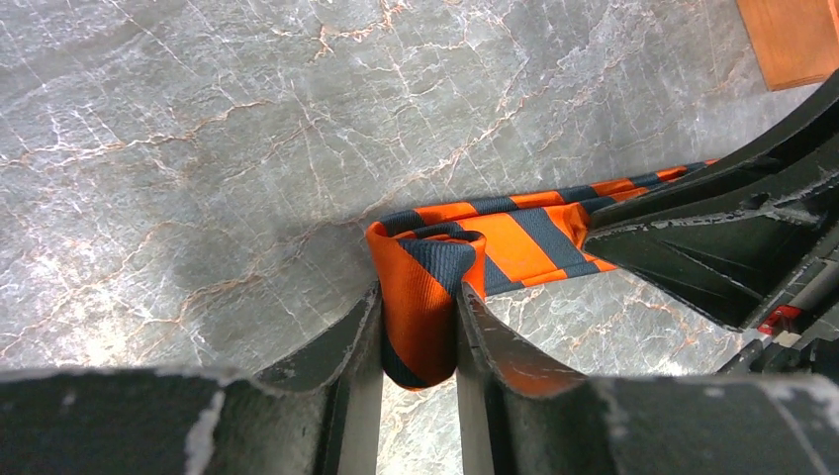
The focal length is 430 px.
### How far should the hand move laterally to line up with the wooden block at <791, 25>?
Right by 267 millimeters.

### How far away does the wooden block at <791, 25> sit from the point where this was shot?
306 millimeters.

